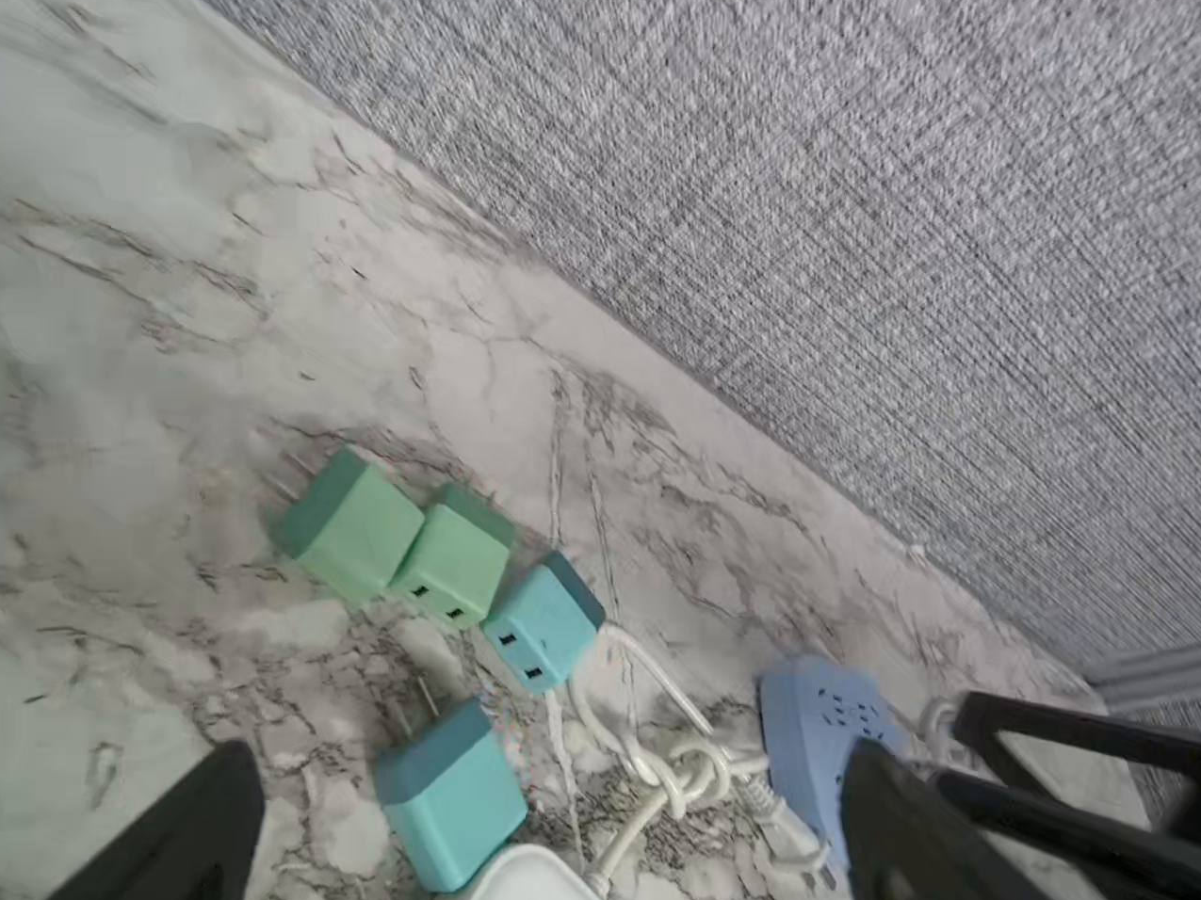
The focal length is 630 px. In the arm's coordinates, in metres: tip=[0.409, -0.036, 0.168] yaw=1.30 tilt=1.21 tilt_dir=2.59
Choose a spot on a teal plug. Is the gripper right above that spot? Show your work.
Teal plug: pixel (446, 783)
Spot straight below the gripper: (241, 845)
Gap right in the picture ≈ 0.056 m
Gap up in the picture ≈ 0.018 m
Picture right, in the arm's axes = (cos(yaw), sin(yaw)) = (cos(1.30), sin(1.30)) = (0.267, 0.964)
Picture up, in the arm's axes = (-sin(yaw), cos(yaw)) = (-0.964, 0.267)
Move = gap right · picture right + gap up · picture up = 0.056 · (0.267, 0.964) + 0.018 · (-0.964, 0.267) = (-0.002, 0.059) m
New position = tip + move = (0.409, -0.036) + (-0.002, 0.059) = (0.407, 0.023) m
Distance to move = √((-0.002)² + 0.059²) = 0.059 m
Lined up (within 0.02 m)? 0.059 ≥ 0.02, so no
